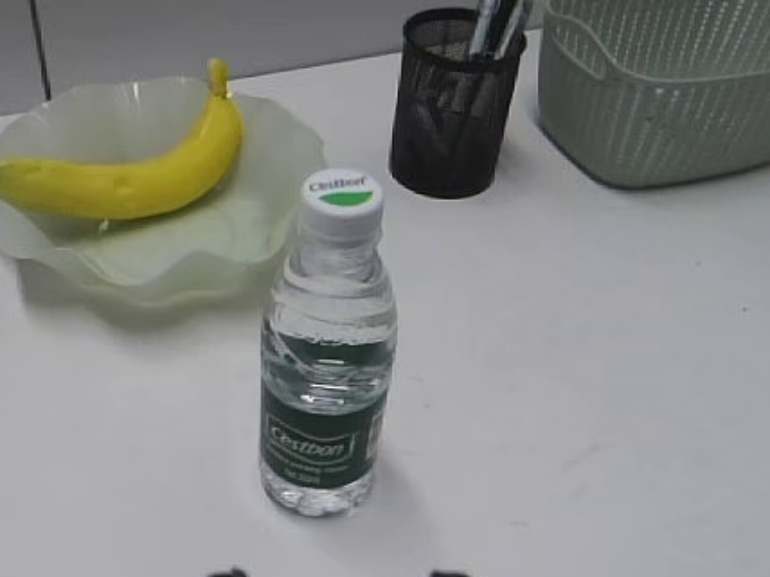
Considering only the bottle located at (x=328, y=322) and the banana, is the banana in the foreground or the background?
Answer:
the background
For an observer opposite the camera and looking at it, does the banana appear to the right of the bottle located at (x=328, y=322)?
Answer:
yes
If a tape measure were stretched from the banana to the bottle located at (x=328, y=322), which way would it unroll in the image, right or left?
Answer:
right
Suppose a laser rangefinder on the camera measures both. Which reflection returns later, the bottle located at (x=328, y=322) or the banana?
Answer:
the banana
